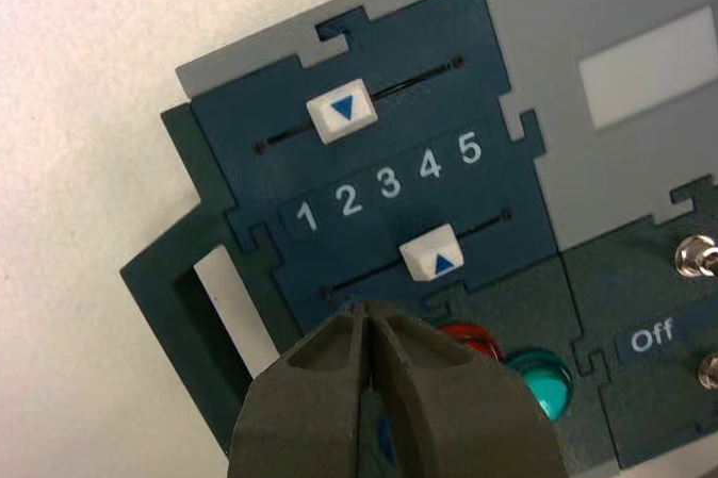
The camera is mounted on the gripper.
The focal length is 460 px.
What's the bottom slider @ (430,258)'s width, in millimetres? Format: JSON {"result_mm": 18}
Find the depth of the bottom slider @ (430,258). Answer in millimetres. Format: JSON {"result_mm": 152}
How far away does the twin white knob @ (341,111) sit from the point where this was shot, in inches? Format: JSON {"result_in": 5.4}
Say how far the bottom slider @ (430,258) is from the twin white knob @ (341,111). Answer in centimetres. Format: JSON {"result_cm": 5.6}
